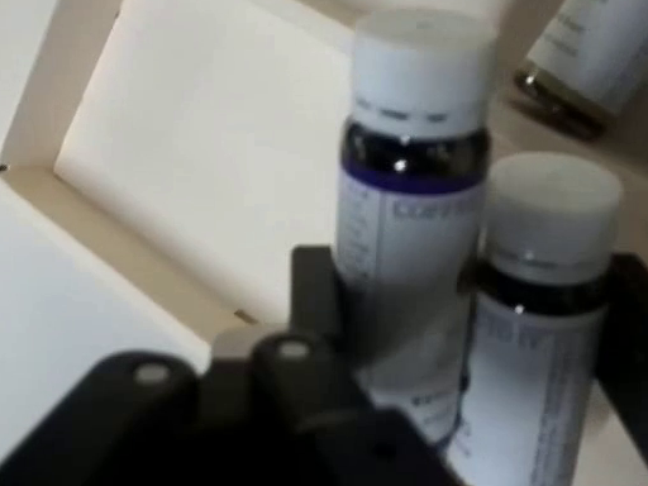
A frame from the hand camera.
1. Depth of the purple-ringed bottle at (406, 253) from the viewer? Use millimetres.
143 millimetres.
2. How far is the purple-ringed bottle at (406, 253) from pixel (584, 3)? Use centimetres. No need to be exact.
It comes to 9 centimetres.
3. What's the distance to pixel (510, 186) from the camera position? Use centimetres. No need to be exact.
It's roughly 15 centimetres from the lens.
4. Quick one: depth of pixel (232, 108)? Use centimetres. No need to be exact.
Looks like 26 centimetres.
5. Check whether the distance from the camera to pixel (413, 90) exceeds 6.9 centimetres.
Yes
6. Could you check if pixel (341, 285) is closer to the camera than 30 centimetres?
Yes
